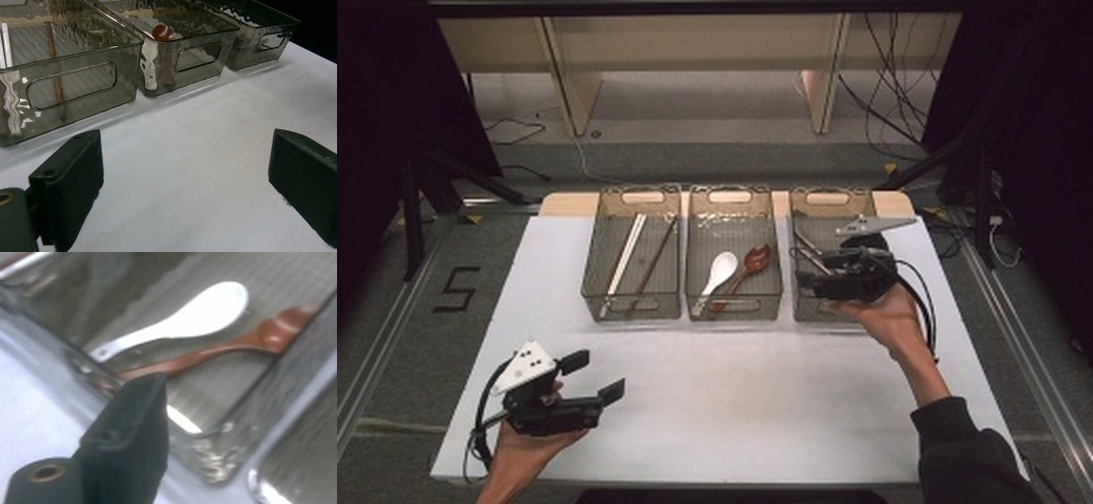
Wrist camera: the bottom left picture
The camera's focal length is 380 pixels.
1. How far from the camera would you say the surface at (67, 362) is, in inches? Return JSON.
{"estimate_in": 10.6}
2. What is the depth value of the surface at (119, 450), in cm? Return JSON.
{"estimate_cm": 7.1}
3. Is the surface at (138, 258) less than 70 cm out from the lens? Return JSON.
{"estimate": true}
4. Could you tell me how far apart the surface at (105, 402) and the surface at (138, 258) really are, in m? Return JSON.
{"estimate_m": 0.119}
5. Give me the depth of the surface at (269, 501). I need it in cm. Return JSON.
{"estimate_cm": 14.6}
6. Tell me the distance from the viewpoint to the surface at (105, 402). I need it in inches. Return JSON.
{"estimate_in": 11.2}
